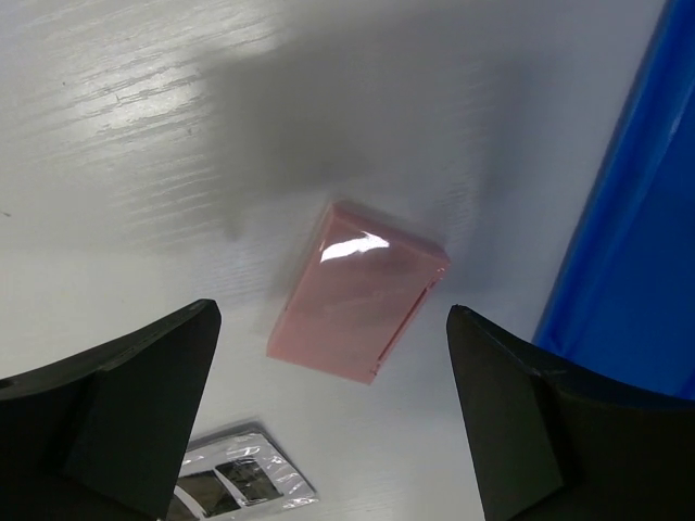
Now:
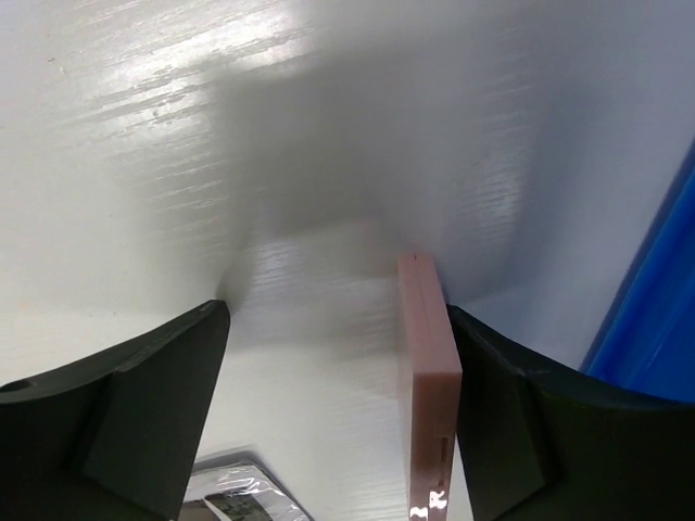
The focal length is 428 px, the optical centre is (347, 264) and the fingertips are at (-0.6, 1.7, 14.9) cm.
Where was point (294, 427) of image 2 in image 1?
[296, 397]
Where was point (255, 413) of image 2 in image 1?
[262, 385]
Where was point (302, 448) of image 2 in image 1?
[302, 417]
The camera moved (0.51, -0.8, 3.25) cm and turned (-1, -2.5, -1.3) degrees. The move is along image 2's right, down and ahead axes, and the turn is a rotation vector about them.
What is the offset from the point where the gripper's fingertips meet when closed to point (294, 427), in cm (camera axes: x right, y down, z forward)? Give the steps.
In image 1: (296, 397)
Lens distortion: small
With the camera's turn undone = (296, 397) rotated by (1, 2.5, 1.3) degrees = (312, 387)
Parallax in y = 387 - 427 = -40 px
Pixels from centre = 387 - 264 = 123 px
Depth = (focal length * move down - pixels from centre * move ahead) / parallax = (428 * (-0.8) - 123 * 3.25) / (-40) = (-342.4 - 399.75) / (-40) = -742.15 / (-40) = 18.6 cm
Right of the camera = (x - centre x) * depth / focal length = (294 - 347) * 18.6 / 428 = -2.3 cm
Down from the camera = (y - centre y) * depth / focal length = (427 - 264) * 18.6 / 428 = 7.1 cm
From the fingertips = (right, down, depth) - fingertips = (-2.3, 7.1, 18.6) - (-0.6, 1.7, 14.9) = (-1.7, 5.4, 3.7) cm
Between the fingers? no
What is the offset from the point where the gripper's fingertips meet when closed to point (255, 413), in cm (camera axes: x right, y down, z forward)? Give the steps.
In image 1: (262, 385)
Lens distortion: small
With the camera's turn undone = (262, 385) rotated by (1, 2.5, 1.3) degrees = (279, 374)
Parallax in y = 374 - 413 = -39 px
Pixels from centre = 374 - 264 = 110 px
Depth = (focal length * move down - pixels from centre * move ahead) / parallax = (428 * (-0.8) - 110 * 3.25) / (-39) = (-342.4 - 357.5) / (-39) = -699.9 / (-39) = 17.9 cm
Right of the camera = (x - centre x) * depth / focal length = (255 - 347) * 17.9 / 428 = -3.8 cm
Down from the camera = (y - centre y) * depth / focal length = (413 - 264) * 17.9 / 428 = 6.2 cm
From the fingertips = (right, down, depth) - fingertips = (-3.8, 6.2, 17.9) - (-0.6, 1.7, 14.9) = (-3.2, 4.5, 3.0) cm
Between the fingers? no
